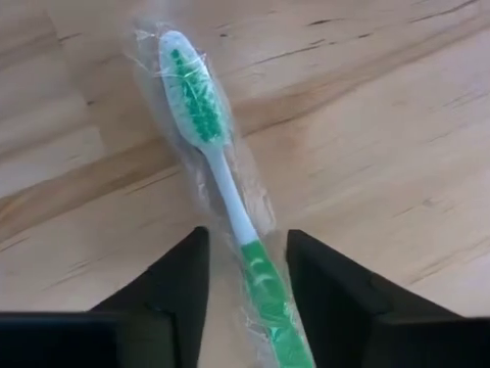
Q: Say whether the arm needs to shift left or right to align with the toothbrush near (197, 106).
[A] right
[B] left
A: [B]
